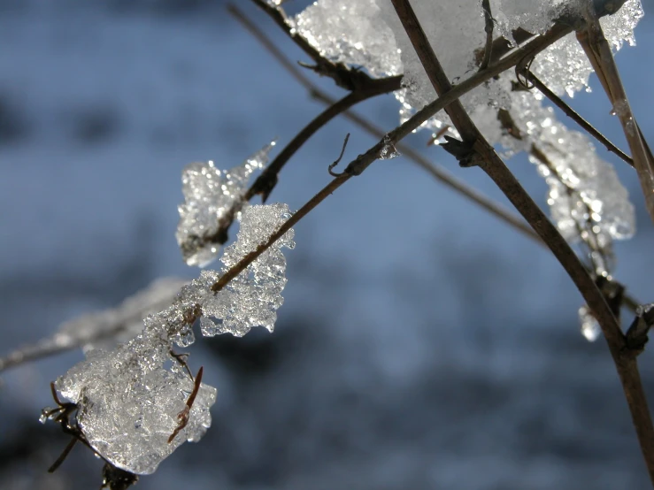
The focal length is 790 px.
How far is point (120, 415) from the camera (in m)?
0.166
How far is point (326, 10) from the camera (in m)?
0.197
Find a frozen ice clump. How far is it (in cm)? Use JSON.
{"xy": [135, 403], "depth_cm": 16.7}
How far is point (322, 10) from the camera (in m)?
0.198
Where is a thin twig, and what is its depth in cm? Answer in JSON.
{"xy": [395, 139], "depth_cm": 14.8}
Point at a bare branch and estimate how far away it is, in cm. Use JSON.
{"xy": [575, 116], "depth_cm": 15.3}
